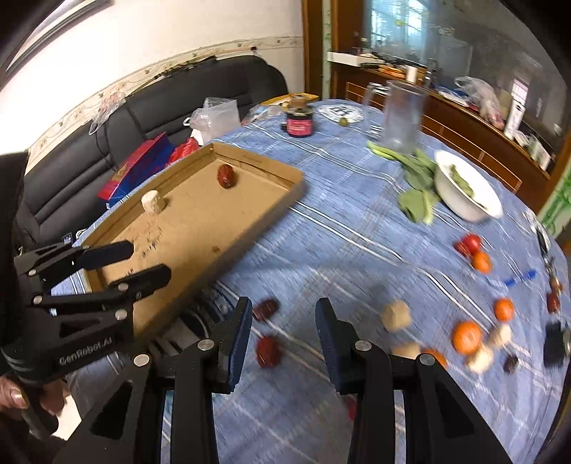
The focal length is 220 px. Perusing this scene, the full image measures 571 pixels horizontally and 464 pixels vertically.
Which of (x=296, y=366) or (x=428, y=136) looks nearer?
(x=296, y=366)

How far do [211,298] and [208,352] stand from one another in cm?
15.5

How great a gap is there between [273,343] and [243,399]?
0.061 m

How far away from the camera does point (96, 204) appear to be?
2.548 feet

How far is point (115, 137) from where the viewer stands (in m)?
0.728

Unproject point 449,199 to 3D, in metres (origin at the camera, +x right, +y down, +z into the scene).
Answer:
(0.257, -0.072, 0.260)

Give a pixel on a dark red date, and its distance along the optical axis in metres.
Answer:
[268, 351], 0.171 metres

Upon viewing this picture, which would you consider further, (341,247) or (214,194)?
(214,194)

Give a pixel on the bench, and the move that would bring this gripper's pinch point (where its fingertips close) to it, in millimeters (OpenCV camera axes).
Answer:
(339, 221), offset (72, -68, 144)

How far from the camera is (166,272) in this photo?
146 mm

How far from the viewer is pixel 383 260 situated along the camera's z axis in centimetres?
23.4

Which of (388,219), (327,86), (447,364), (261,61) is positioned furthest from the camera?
(327,86)

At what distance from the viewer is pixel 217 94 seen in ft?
3.008

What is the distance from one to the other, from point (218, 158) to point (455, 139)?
858 millimetres

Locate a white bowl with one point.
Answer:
[475, 207]

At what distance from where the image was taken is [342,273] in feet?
0.704

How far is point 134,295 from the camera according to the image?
0.111 metres

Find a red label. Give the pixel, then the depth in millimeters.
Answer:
(299, 122), 382 millimeters

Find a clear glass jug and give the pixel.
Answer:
(402, 117)

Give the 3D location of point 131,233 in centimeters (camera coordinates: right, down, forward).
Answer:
(-23.2, -1.9, 27.8)

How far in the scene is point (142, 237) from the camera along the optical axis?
0.888ft

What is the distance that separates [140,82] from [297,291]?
4.399 ft
